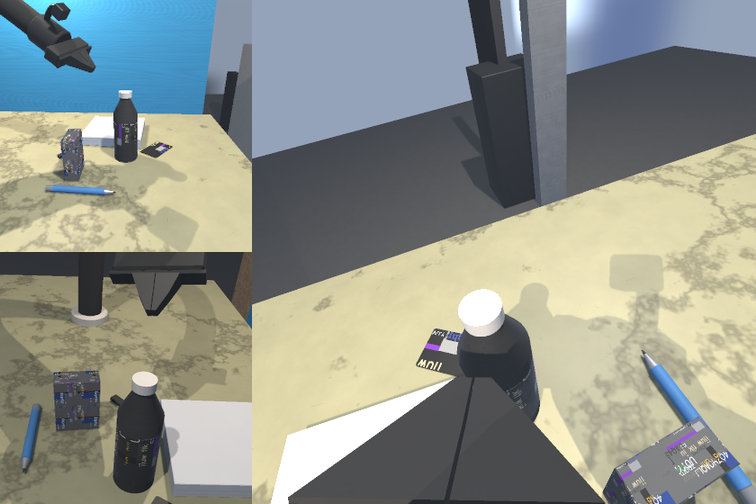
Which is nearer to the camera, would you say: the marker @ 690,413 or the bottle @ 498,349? The bottle, I think.
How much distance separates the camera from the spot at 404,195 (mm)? I'd estimate 2548 millimeters.
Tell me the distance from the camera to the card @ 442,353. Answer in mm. 369 millimeters or so.
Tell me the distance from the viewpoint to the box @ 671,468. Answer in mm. 182 millimeters or so.
